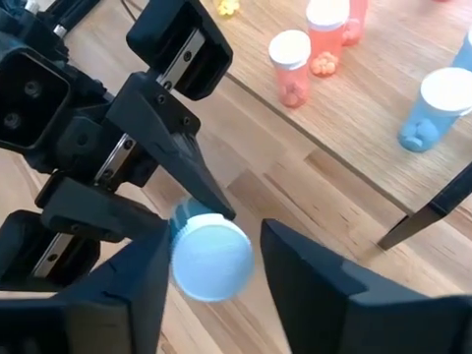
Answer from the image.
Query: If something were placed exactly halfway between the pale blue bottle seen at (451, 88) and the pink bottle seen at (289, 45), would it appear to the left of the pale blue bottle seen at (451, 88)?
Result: Yes
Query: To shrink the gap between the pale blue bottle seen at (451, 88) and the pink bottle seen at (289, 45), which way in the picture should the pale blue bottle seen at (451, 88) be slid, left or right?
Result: Left
